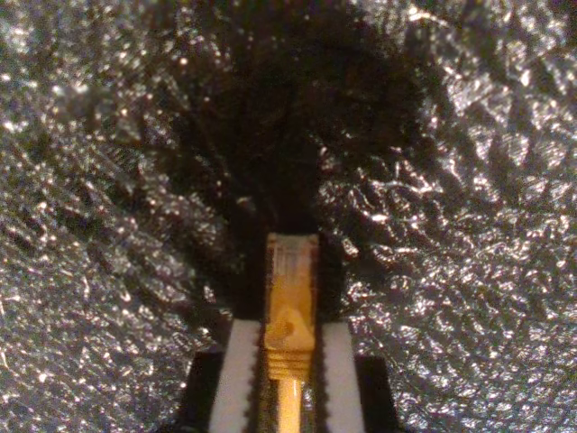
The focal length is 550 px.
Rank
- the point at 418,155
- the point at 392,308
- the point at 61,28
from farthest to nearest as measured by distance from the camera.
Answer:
1. the point at 392,308
2. the point at 418,155
3. the point at 61,28

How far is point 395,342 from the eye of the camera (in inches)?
6.11

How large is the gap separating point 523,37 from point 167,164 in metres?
0.077

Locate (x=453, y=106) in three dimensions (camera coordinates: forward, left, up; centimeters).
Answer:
(11.7, -3.3, 2.3)

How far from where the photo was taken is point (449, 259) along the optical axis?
0.461ft

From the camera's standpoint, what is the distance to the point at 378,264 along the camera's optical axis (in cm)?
13.9

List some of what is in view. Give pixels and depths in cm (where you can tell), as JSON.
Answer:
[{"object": "cable", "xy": [288, 299]}, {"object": "black foam mat", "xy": [469, 271], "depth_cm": 14.3}]

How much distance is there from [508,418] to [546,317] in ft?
0.145

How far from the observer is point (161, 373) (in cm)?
15.4

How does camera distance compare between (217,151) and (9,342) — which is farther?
(9,342)

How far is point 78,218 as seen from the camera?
0.125m

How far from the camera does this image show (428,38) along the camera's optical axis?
0.354 feet

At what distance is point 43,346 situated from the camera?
0.475 ft

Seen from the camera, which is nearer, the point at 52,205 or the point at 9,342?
the point at 52,205

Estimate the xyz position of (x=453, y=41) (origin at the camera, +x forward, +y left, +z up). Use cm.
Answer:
(10.8, -3.1, 3.4)

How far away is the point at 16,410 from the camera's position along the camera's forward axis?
0.156m

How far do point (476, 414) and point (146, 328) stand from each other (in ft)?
0.353
